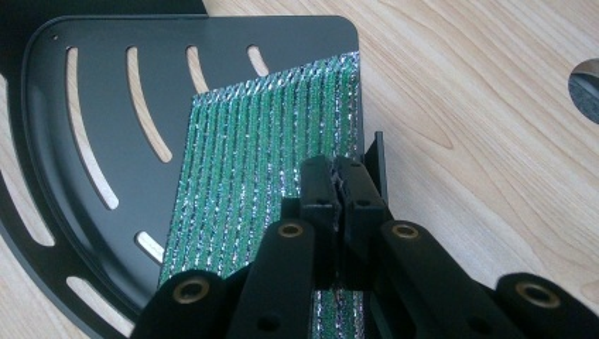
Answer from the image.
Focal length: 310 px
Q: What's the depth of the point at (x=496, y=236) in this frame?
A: Around 173 millimeters
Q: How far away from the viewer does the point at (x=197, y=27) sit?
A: Around 209 millimeters
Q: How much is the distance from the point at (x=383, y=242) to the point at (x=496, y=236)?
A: Around 140 millimeters
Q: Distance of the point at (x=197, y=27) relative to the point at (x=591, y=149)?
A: Around 262 millimeters
